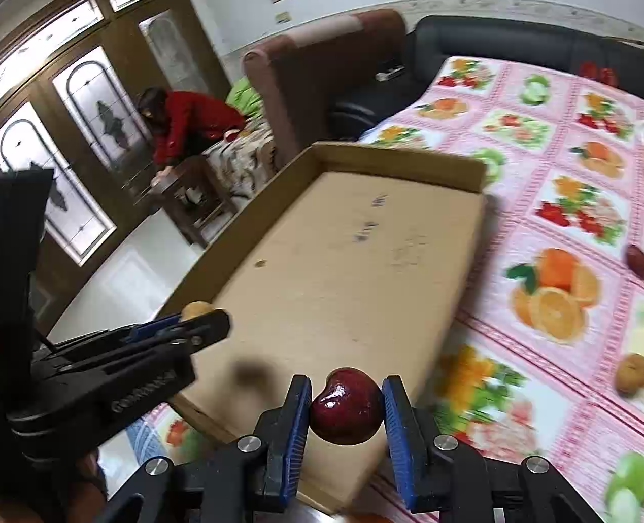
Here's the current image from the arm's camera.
- Report the point-to-point distance between the surface at (97, 265) and the surface at (413, 351).
- 10.5ft.
- Can you measure the surface at (100, 293) to the fruit-print tablecloth at (564, 219)?
- 9.3ft.
- How far from the camera would you say the dark red apple at (346, 406) is?
- 0.3ft.
- What depth does the camera see the surface at (97, 265) at?
- 8.1ft.
- Would you say the surface at (100, 293) or the surface at (413, 351) is farther from the camera?
- The surface at (100, 293).
- The surface at (412, 74) and the fruit-print tablecloth at (564, 219): which is further from the camera?
- The surface at (412, 74).
